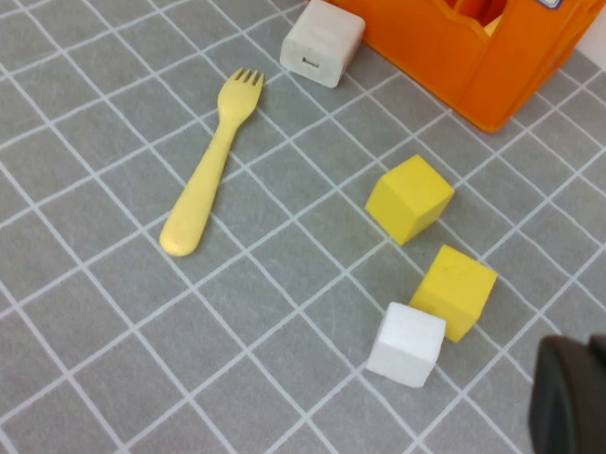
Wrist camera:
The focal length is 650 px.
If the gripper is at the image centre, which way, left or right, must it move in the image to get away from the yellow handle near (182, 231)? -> right
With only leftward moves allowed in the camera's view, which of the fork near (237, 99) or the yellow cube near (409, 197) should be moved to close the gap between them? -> the yellow cube
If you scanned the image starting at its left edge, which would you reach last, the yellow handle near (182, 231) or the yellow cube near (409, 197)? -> the yellow cube
